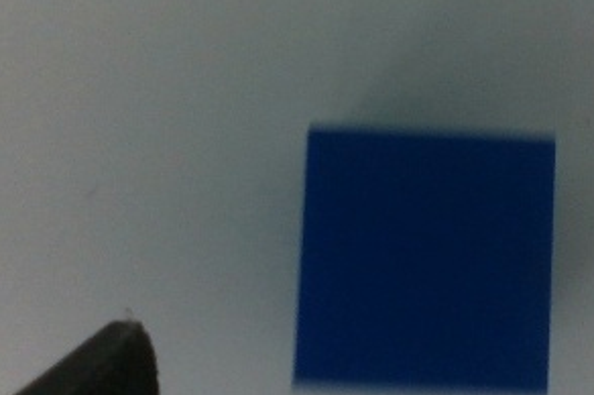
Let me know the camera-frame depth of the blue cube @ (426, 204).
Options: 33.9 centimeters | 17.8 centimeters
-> 17.8 centimeters
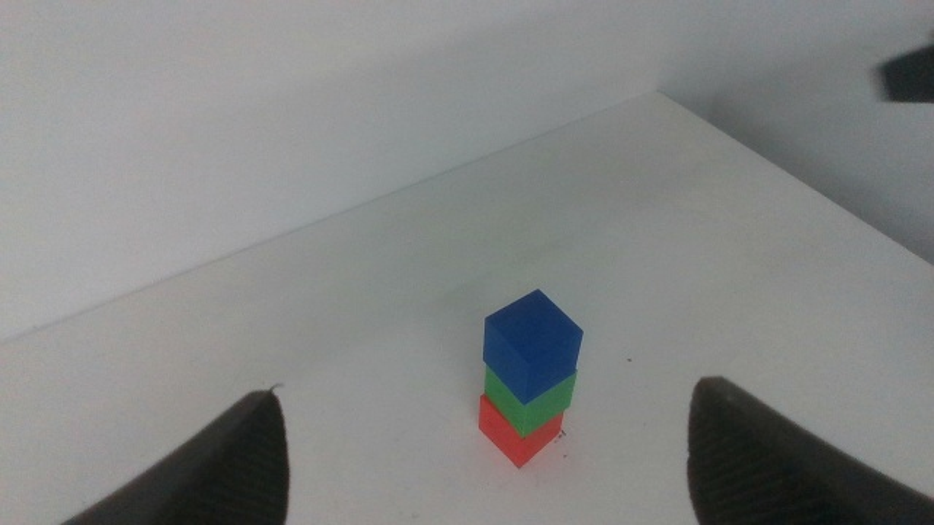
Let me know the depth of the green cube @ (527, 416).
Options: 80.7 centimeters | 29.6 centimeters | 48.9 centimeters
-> 48.9 centimeters
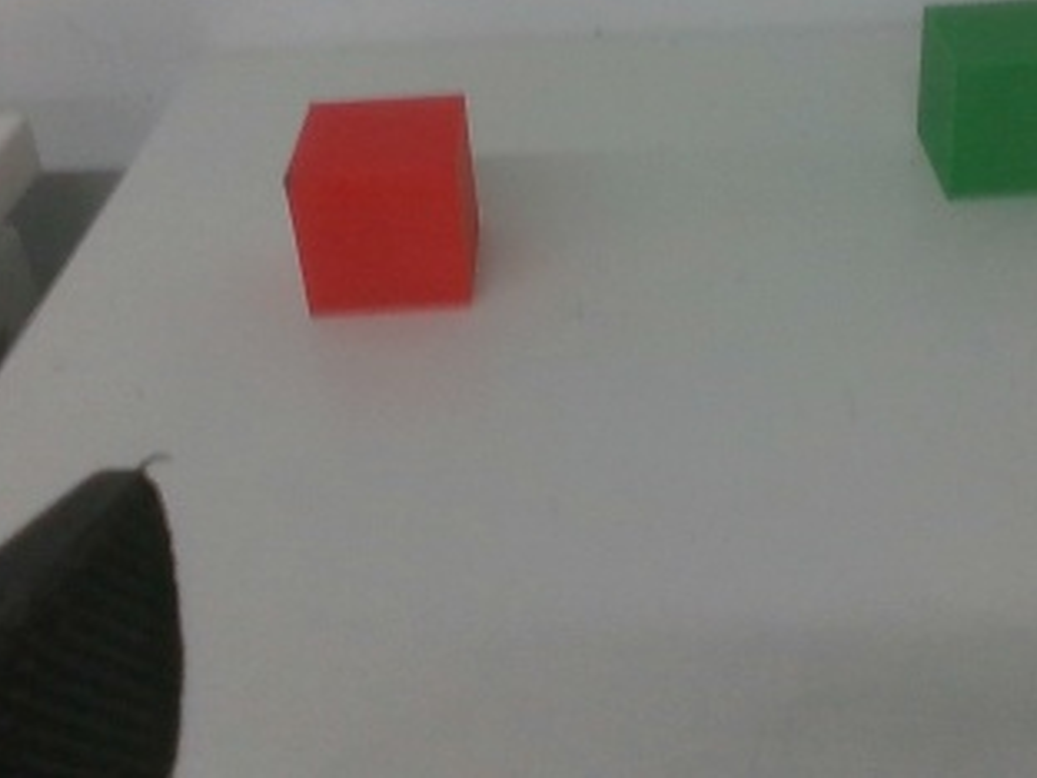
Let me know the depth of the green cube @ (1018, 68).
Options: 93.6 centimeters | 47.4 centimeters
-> 47.4 centimeters
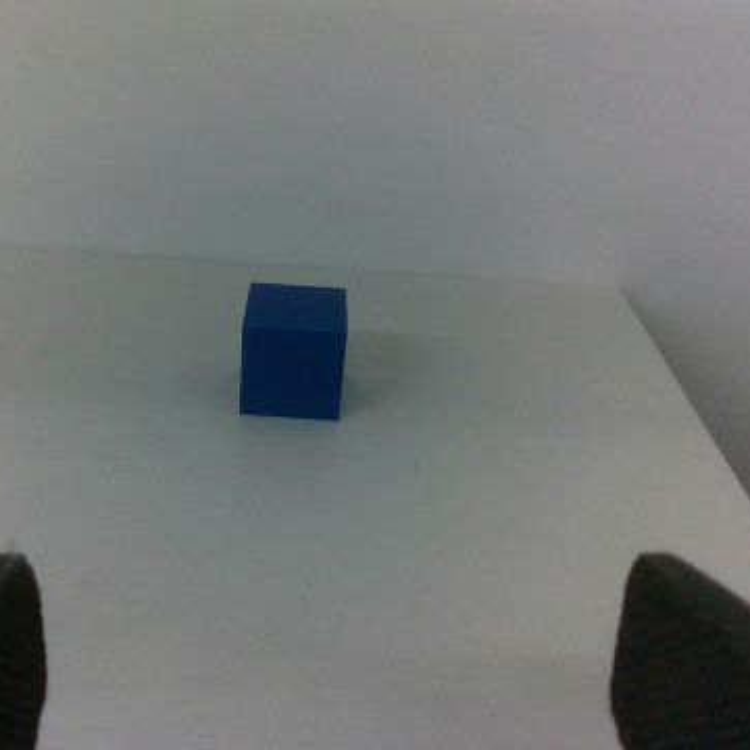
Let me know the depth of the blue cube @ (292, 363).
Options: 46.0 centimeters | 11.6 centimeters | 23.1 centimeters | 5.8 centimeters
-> 46.0 centimeters
